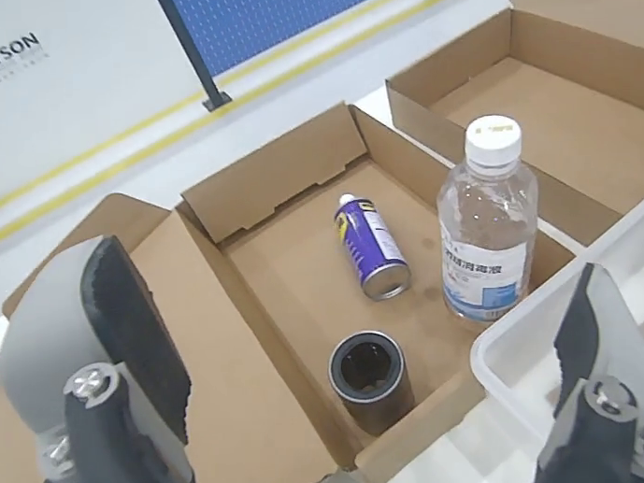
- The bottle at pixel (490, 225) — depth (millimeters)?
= 269
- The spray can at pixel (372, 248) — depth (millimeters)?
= 380
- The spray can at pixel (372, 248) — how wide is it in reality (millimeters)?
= 41
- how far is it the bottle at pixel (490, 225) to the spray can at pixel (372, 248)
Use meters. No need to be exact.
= 0.13
